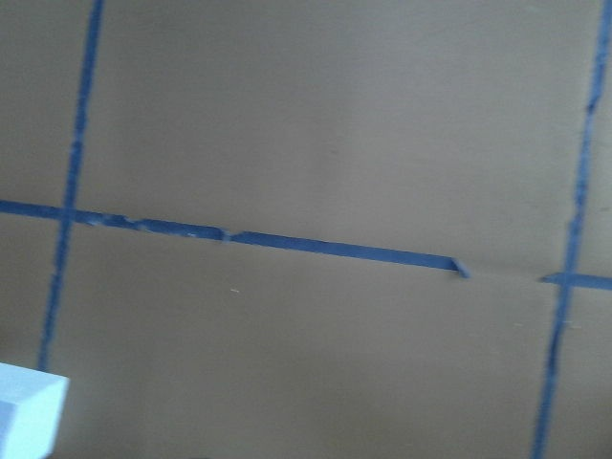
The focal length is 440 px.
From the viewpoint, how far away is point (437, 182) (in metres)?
0.341

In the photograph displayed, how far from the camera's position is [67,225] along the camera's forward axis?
1.125ft

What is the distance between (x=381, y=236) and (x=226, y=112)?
6.05 inches

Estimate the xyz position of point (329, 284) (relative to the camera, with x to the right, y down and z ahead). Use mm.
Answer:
(17, 44, 341)

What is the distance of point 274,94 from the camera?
1.123ft

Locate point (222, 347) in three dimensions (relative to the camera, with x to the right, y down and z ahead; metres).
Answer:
(-0.065, 0.092, 0.341)

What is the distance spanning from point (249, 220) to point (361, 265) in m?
0.094

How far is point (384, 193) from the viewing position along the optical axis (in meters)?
0.341

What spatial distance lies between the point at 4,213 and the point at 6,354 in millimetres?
109

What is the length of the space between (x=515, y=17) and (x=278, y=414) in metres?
0.357

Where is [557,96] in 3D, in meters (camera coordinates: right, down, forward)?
(0.194, -0.102, 0.341)

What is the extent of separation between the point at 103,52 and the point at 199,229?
157 mm

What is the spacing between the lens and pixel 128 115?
34.3cm

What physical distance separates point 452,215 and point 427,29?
5.73 inches

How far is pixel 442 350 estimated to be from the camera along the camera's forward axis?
1.115ft

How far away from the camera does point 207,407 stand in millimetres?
341

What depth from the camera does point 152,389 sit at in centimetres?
34.1

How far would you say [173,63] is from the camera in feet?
1.125
